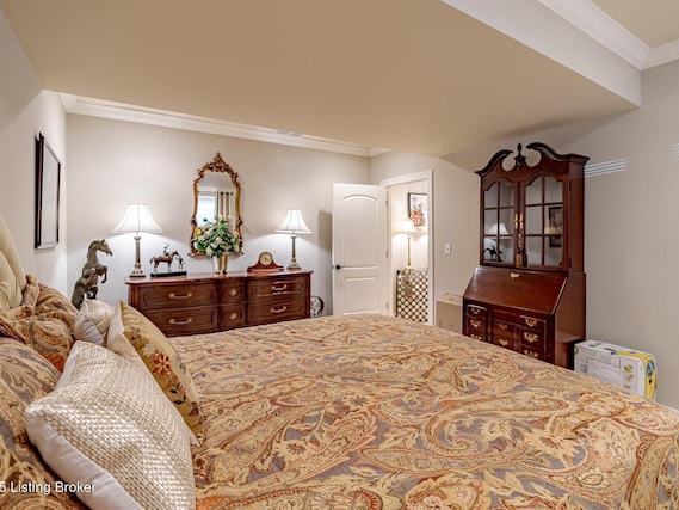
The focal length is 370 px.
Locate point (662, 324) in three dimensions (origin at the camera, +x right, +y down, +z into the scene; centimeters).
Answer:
(239, 51, 269)

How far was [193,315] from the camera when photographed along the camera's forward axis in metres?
3.62

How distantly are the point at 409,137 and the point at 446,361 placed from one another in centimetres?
250

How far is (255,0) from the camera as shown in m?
1.55

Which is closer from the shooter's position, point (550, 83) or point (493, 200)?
point (550, 83)

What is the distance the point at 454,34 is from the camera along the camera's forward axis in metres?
1.76

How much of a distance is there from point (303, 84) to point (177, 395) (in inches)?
79.6

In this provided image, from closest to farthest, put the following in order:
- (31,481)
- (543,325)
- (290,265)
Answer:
(31,481) < (543,325) < (290,265)

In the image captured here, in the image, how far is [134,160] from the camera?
389 cm

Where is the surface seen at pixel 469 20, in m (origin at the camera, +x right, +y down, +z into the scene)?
(0.58, -1.05, 1.65)

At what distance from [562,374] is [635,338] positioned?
6.20ft

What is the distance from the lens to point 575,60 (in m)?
2.15

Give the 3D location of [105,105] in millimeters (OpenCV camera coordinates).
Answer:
(-2296, -1465, 3655)

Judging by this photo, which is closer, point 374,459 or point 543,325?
point 374,459

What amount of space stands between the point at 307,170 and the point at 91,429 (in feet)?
15.0

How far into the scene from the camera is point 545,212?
309cm

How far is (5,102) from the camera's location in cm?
167

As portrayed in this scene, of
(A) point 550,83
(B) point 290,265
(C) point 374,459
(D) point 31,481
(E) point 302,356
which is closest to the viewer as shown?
(D) point 31,481

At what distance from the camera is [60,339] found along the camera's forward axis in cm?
106

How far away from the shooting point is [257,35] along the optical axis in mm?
1818

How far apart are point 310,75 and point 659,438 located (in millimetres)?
2312

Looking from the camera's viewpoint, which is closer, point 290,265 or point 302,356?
point 302,356

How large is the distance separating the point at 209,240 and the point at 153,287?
0.81 metres
